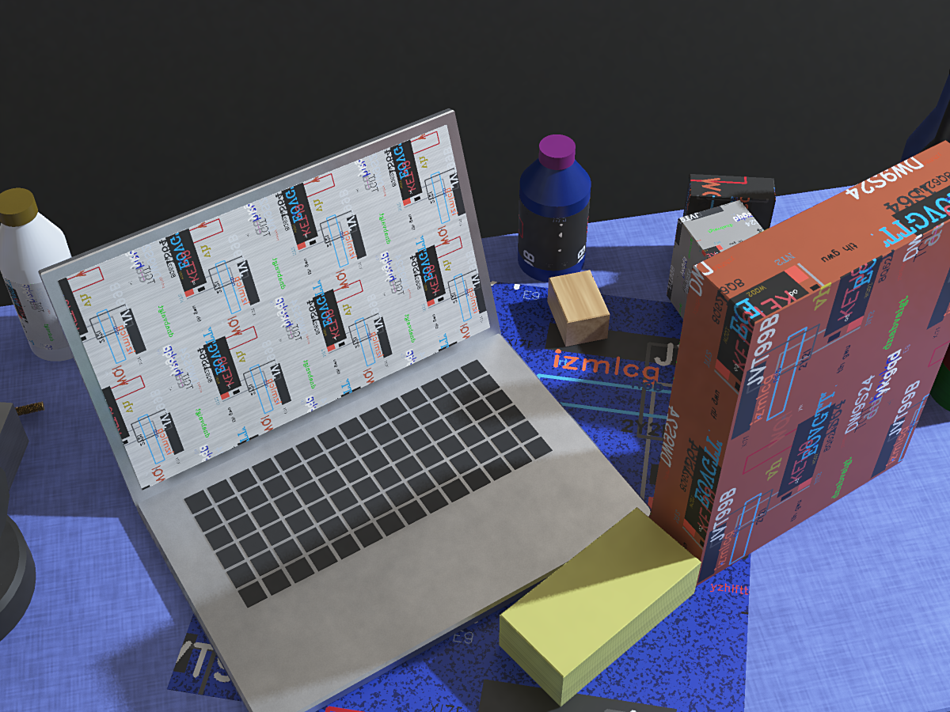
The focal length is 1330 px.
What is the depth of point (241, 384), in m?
1.012
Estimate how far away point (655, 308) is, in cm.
115.3
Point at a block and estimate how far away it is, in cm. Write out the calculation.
Location: (578, 308)
Opposite edges: (564, 274), (592, 341)
Size in pixels = sqrt((592 - 564)**2 + (341 - 274)**2) = 73 px
Actual size ~ 6.2 cm
Distance from the camera = focal length * actual size / size in pixels = 1330 * 6.2 / 73 = 113.0 cm
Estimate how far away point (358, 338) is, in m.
1.050
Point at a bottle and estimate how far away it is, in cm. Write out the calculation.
Location: (553, 211)
Opposite edges: (518, 207), (588, 209)
Size in pixels = sqrt((588 - 518)**2 + (209 - 207)**2) = 70 px
Actual size ~ 5.9 cm
Distance from the camera = focal length * actual size / size in pixels = 1330 * 5.9 / 70 = 112.1 cm
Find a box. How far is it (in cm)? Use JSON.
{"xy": [806, 361], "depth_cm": 82.5}
